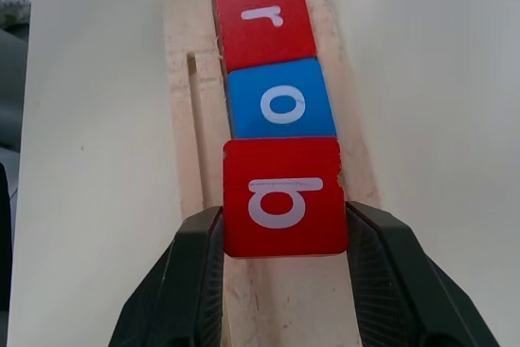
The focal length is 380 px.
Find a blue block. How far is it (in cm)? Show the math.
Position in the image: (276, 100)
Endpoints: (230, 110), (327, 96)
Apparent size = √((327 − 230)² + (110 − 96)²) = 98 px
Real size ≈ 3.2 cm
Depth = focal length × real size / apparent size = 380 × 3.2 / 98 = 12.4 cm
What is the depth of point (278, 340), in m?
0.108
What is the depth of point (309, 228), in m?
0.095
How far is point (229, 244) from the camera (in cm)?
9.5
